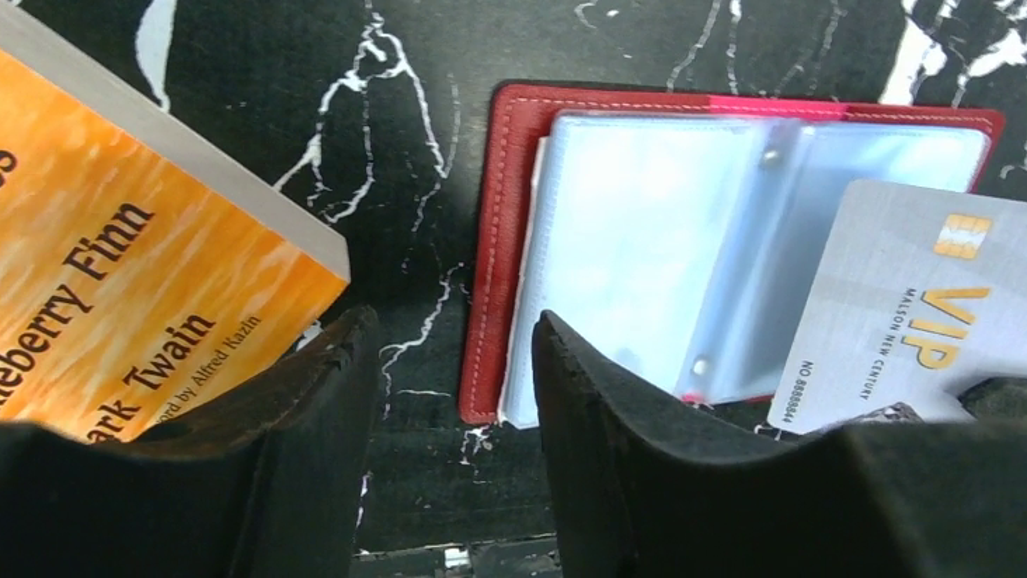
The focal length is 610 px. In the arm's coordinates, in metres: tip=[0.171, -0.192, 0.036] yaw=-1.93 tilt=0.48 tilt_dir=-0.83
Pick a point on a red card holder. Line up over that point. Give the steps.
Red card holder: at (528, 104)
Where the gripper would land: (435, 279)
Offset right in the picture ~ 0.024 m
Offset up in the picture ~ 0.047 m
Picture right, in the arm's axes = (cos(yaw), sin(yaw)) = (cos(-1.93), sin(-1.93)) = (-0.352, -0.936)
Picture up, in the arm's axes = (-sin(yaw), cos(yaw)) = (0.936, -0.352)
Move = offset right * picture right + offset up * picture up = 0.024 * (-0.352, -0.936) + 0.047 * (0.936, -0.352) = (0.036, -0.039) m
Target = tip + move = (0.171, -0.192) + (0.036, -0.039) = (0.207, -0.231) m
Distance to move = sqrt(0.036**2 + (-0.039)**2) = 0.053 m
Lined up before moving (within 0.02 m)? 0.053 >= 0.02, so no
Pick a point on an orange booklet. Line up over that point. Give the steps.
Orange booklet: at (107, 275)
Where the gripper would land: (435, 279)
Offset right in the picture ~ -0.073 m
Offset up in the picture ~ 0.021 m
Picture right, in the arm's axes = (cos(yaw), sin(yaw)) = (cos(-1.93), sin(-1.93)) = (-0.352, -0.936)
Picture up, in the arm's axes = (-sin(yaw), cos(yaw)) = (0.936, -0.352)
Move = offset right * picture right + offset up * picture up = -0.073 * (-0.352, -0.936) + 0.021 * (0.936, -0.352) = (0.045, 0.061) m
Target = tip + move = (0.171, -0.192) + (0.045, 0.061) = (0.216, -0.131) m
Distance to move = sqrt(0.045**2 + 0.061**2) = 0.076 m
Lined up before moving (within 0.02 m)? 0.076 >= 0.02, so no
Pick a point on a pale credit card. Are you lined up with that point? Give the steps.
Pale credit card: at (937, 300)
Where the gripper would land: (435, 279)
Offset right in the picture ~ 0.119 m
Offset up in the picture ~ 0.004 m
Picture right, in the arm's axes = (cos(yaw), sin(yaw)) = (cos(-1.93), sin(-1.93)) = (-0.352, -0.936)
Picture up, in the arm's axes = (-sin(yaw), cos(yaw)) = (0.936, -0.352)
Move = offset right * picture right + offset up * picture up = 0.119 * (-0.352, -0.936) + 0.004 * (0.936, -0.352) = (-0.038, -0.113) m
Target = tip + move = (0.171, -0.192) + (-0.038, -0.113) = (0.133, -0.305) m
Distance to move = sqrt((-0.038)**2 + (-0.113)**2) = 0.119 m
Lined up (within 0.02 m)? 0.119 >= 0.02, so no
